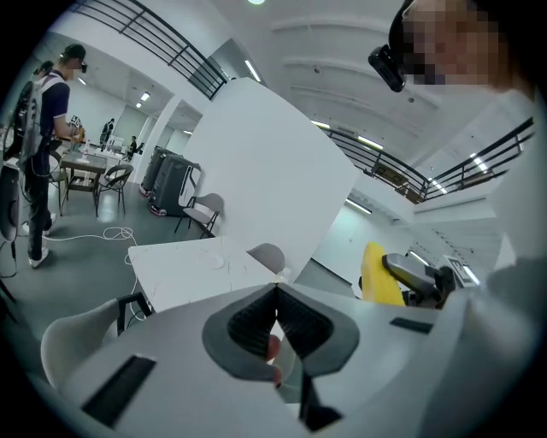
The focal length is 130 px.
How far off is the spot at pixel [306, 106] from the spot at pixel [385, 145] (m)? No need to be exact. Return JSON.
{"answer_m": 4.0}
How far into the scene is the spot at pixel [299, 151], counting from the camera (m)? No need to be exact. Return JSON.
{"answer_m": 1.7}
What depth would a depth sensor at the camera report for the spot at pixel [226, 145] (m)? No need to be exact. Return JSON.
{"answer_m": 2.2}
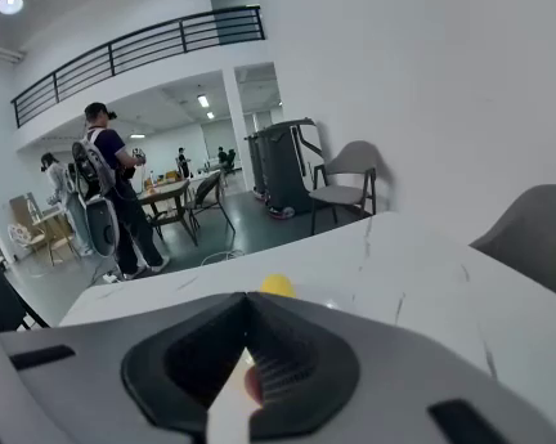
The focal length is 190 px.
How far off is the spot at pixel [216, 50] from the spot at pixel [74, 273] (m)? No need to be exact. Return JSON.
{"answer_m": 4.2}
How far into the scene is the spot at pixel [303, 151], counting from the camera (m)? No need to be exact. Return JSON.
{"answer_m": 2.1}
What depth would a depth sensor at the camera report for the spot at pixel [296, 158] (m)? No need to be exact. Return JSON.
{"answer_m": 2.1}
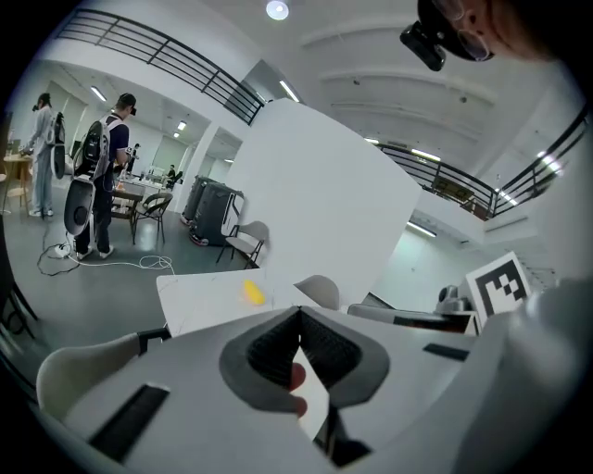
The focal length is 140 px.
How far off is the spot at pixel [372, 269] from the spot at pixel [170, 221] (m)? No need to be exact. Return JSON.
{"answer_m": 3.5}
How far into the scene is the spot at pixel [194, 161], counting from the camera (m)? No need to be exact. Return JSON.
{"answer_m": 2.6}
What depth would a depth sensor at the camera report for the spot at pixel [397, 305] (m)? No need to be exact. Return JSON.
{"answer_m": 3.2}
